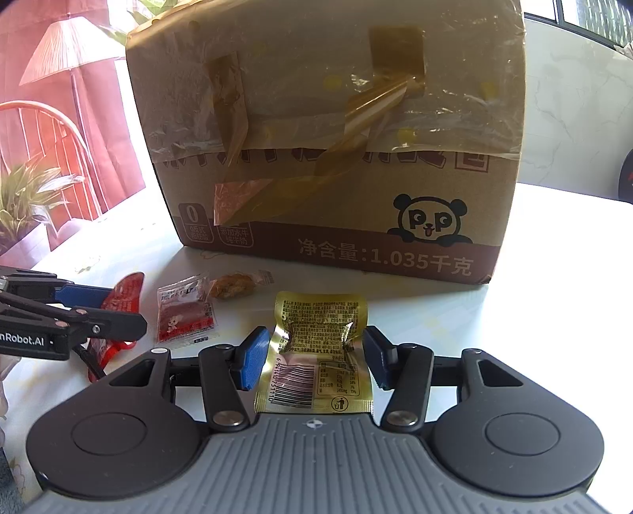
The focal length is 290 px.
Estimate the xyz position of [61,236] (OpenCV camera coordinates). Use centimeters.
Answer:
(-47.8, -4.7, 40.5)

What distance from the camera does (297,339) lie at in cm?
14.4

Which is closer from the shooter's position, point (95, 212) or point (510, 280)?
point (510, 280)

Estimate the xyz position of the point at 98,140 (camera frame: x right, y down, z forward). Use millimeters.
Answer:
(-435, -242, 440)

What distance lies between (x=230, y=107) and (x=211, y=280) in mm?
140

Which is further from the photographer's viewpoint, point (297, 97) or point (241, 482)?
point (297, 97)

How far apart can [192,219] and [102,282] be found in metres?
0.132

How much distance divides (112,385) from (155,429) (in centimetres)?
2.7

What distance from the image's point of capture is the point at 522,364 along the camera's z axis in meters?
0.133

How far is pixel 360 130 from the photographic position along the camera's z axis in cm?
14.4

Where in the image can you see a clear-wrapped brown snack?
(234, 286)

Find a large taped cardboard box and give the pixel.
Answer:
(336,138)

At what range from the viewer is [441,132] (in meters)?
0.140

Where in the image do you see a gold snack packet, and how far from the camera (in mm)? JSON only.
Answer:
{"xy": [317, 348], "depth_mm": 138}

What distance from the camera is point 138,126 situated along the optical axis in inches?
20.47

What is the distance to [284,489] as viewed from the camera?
38 mm

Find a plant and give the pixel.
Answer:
[32, 198]

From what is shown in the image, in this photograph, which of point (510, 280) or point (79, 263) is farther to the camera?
point (79, 263)

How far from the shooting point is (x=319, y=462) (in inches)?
1.74

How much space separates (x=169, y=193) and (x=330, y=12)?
211 mm

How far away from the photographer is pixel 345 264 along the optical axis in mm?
224
